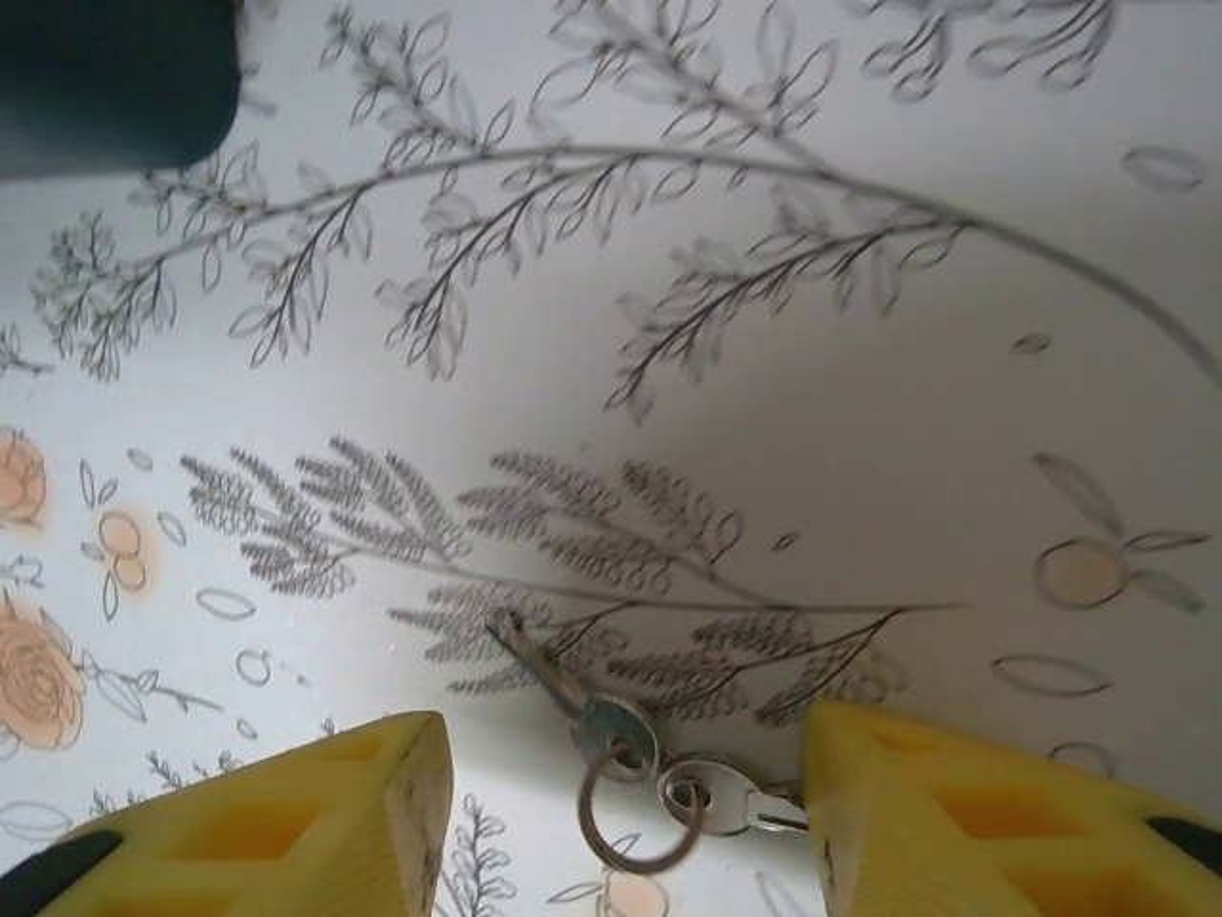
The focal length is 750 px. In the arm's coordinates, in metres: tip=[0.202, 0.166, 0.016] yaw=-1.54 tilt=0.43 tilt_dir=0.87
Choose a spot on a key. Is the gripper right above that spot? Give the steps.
Key: at (608, 721)
Spot straight below the gripper: (641, 717)
Gap right in the image: about -0.005 m
Gap up in the image: about -0.002 m
Image right, in the arm's axes = (cos(yaw), sin(yaw)) = (cos(-1.54), sin(-1.54)) = (0.031, -1.000)
Image up, in the arm's axes = (-sin(yaw), cos(yaw)) = (1.000, 0.031)
Move = gap right * image right + gap up * image up = -0.005 * (0.031, -1.000) + (-0.002) * (1.000, 0.031) = (-0.002, 0.005) m
Goal = tip + move = (0.202, 0.166) + (-0.002, 0.005) = (0.200, 0.171) m
Distance to move = sqrt((-0.002)^2 + 0.005^2) = 0.005 m
Lined up (within 0.02 m)? 0.005 < 0.02, so yes
